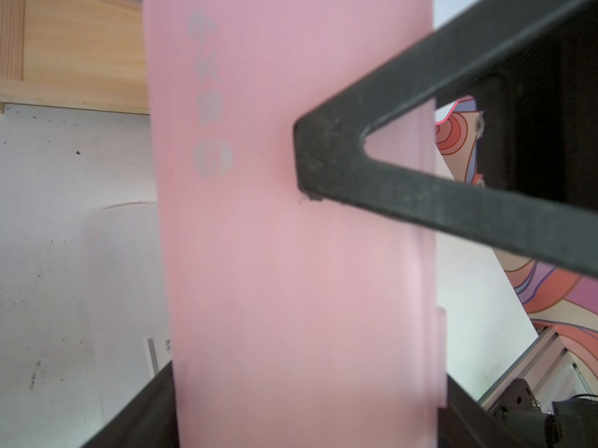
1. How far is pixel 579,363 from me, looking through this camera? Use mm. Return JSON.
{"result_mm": 497}
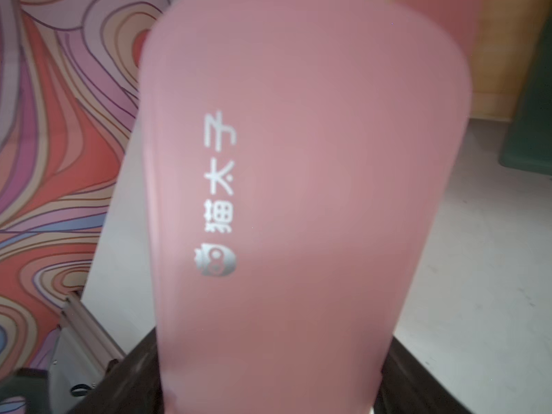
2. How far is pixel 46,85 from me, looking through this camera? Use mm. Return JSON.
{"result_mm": 400}
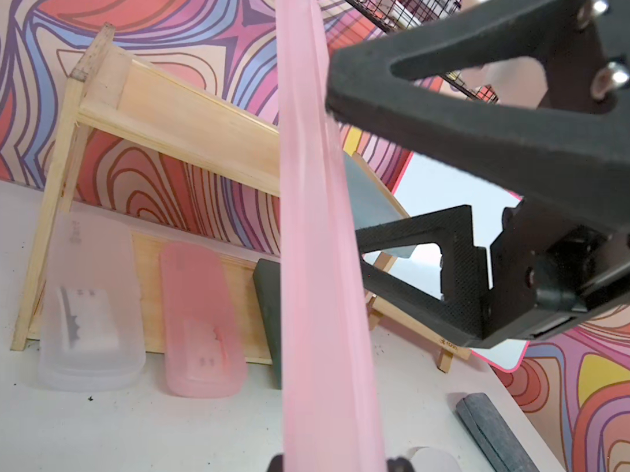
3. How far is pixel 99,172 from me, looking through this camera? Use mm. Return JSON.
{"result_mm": 577}
